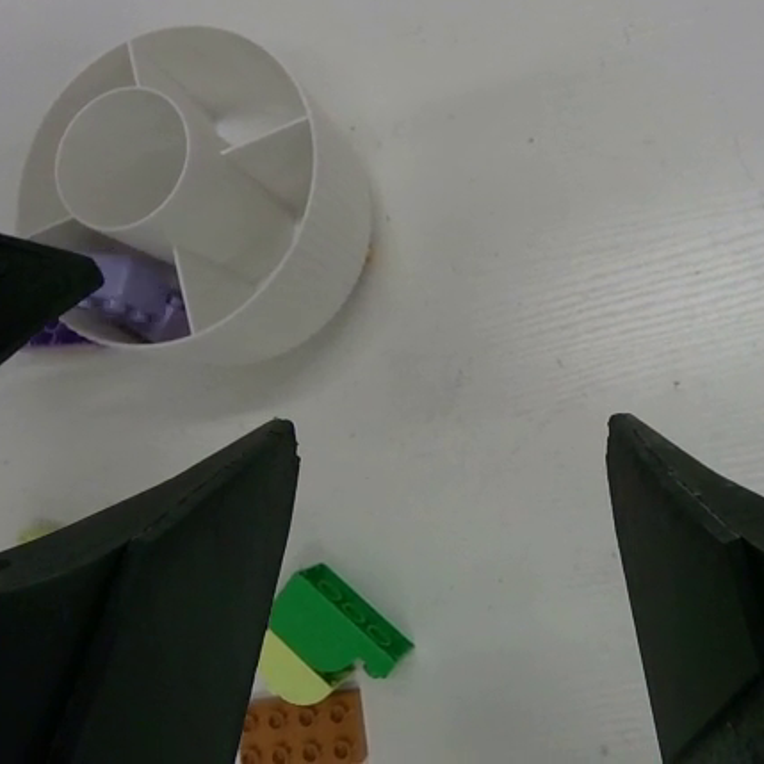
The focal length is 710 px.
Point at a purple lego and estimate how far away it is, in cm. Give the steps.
Location: (138, 300)
Endpoints: (122, 328), (154, 265)
Span in the image = √((154 − 122)² + (328 − 265)²) = 71 px
Physical span ≈ 3.3 cm
Distance from the camera = focal length × physical span / span in the image = 710 × 3.3 / 71 = 33.0 cm
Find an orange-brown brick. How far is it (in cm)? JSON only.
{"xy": [284, 732], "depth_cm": 34.0}
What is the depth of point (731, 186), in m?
0.349
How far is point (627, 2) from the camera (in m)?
0.376
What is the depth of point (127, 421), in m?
0.396
